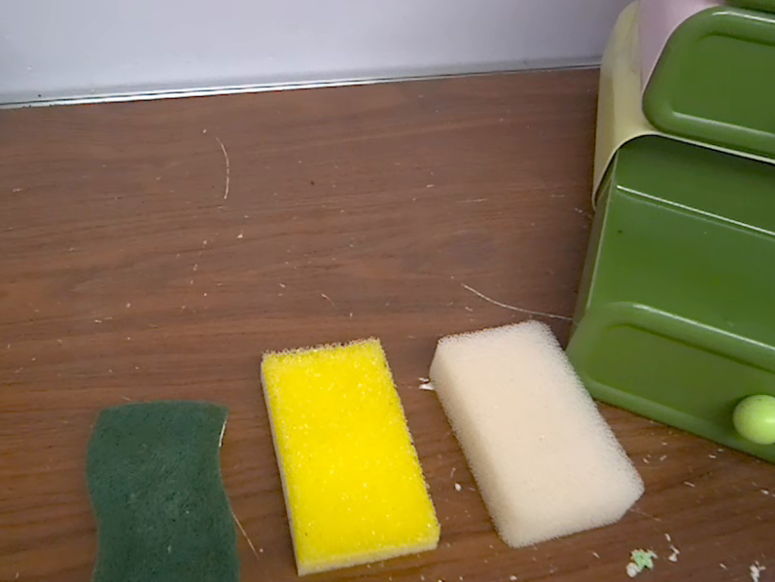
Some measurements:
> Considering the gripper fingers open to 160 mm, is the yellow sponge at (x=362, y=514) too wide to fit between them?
no
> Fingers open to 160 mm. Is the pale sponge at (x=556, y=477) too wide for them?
no
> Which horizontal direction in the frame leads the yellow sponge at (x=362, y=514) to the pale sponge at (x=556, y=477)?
right
